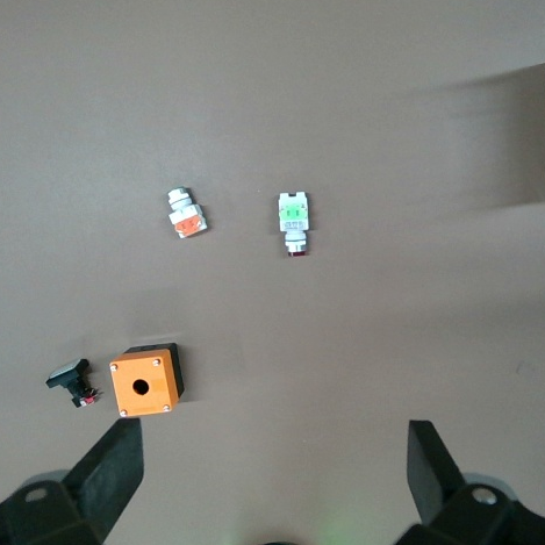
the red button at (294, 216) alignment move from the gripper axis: 0.2 cm to the left / 10.1 cm up
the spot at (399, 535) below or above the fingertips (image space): below
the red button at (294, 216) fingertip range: 44.3 cm
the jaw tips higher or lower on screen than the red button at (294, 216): lower
